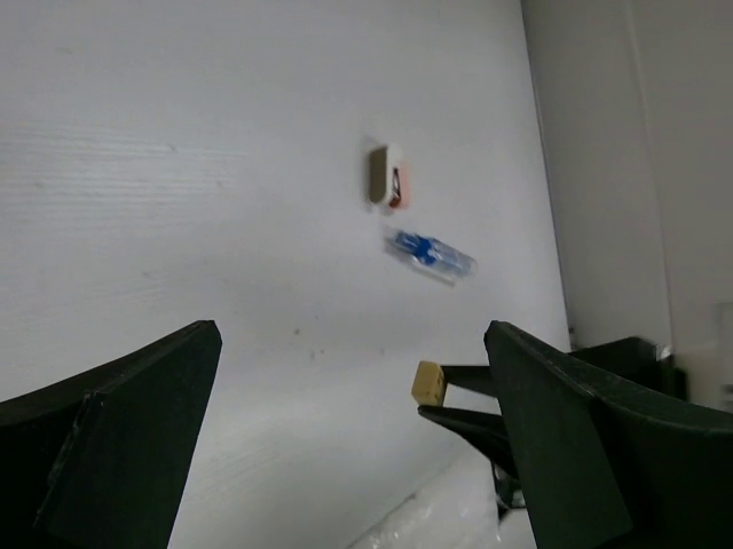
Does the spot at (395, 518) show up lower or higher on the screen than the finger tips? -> In the photo, the spot at (395, 518) appears lower than the finger tips.
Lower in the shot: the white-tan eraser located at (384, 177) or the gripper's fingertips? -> In the shot, the gripper's fingertips appear lower than the white-tan eraser located at (384, 177).
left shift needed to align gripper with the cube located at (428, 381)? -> No
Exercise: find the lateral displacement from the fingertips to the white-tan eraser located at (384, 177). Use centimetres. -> Looks like 2.1 centimeters to the right.
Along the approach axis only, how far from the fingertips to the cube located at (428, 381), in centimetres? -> Roughly 3.6 centimeters.
